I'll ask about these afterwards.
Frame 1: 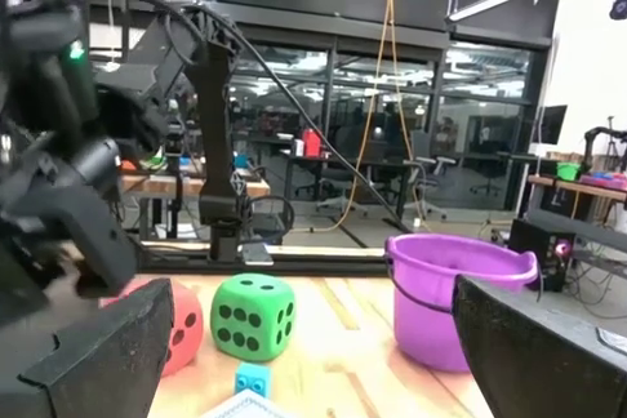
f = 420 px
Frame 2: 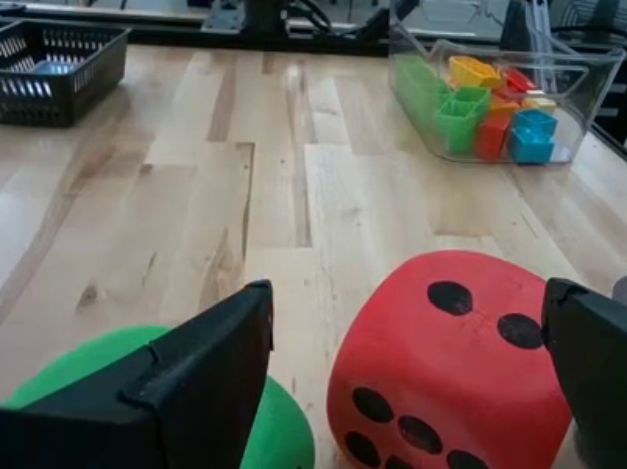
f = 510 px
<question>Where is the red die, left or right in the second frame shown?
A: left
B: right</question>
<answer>B</answer>
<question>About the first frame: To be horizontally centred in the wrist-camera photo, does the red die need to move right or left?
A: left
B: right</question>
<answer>B</answer>
